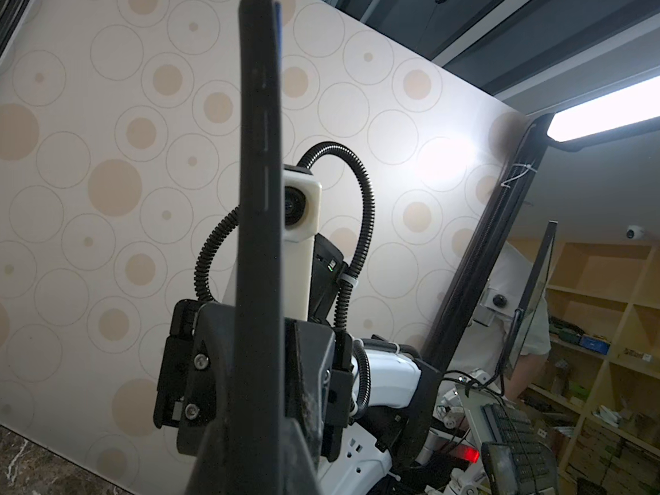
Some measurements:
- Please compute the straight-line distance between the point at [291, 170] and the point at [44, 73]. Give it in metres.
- around 0.741 meters
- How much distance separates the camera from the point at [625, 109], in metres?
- around 0.684 meters
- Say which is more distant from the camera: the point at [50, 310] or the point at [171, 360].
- the point at [50, 310]
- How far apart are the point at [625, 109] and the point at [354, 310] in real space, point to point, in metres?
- around 0.520 meters
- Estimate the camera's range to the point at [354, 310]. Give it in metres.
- around 0.804 meters
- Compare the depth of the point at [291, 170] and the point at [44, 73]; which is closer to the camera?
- the point at [291, 170]
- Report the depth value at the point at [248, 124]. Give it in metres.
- around 0.091 meters
